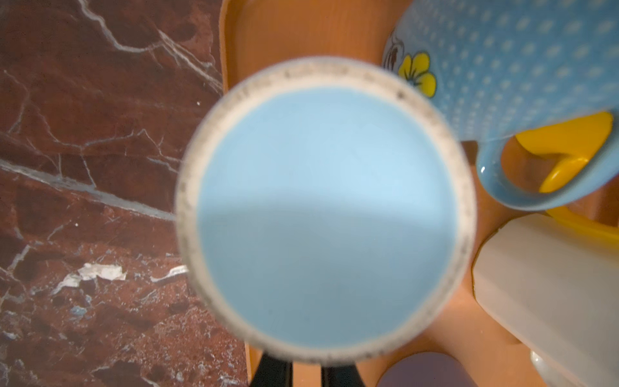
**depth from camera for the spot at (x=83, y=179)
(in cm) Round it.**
Depth: 14cm.

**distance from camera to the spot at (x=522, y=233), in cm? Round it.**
Estimated at 15cm.

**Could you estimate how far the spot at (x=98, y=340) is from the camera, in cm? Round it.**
17cm, roughly.

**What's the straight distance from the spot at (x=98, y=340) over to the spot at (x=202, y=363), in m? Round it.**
Straight line: 0.08m.

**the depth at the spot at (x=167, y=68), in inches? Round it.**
The camera is 5in from the spot at (x=167, y=68).

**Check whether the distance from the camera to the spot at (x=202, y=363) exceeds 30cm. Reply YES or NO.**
NO

